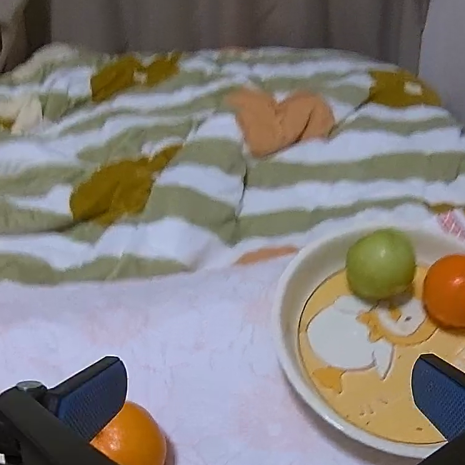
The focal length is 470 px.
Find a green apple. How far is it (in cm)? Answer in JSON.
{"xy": [381, 257], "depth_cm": 33.0}
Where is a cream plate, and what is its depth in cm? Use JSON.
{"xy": [370, 345], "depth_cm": 32.5}
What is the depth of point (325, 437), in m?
0.28
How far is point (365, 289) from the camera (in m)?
0.34
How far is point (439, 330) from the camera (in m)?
0.34
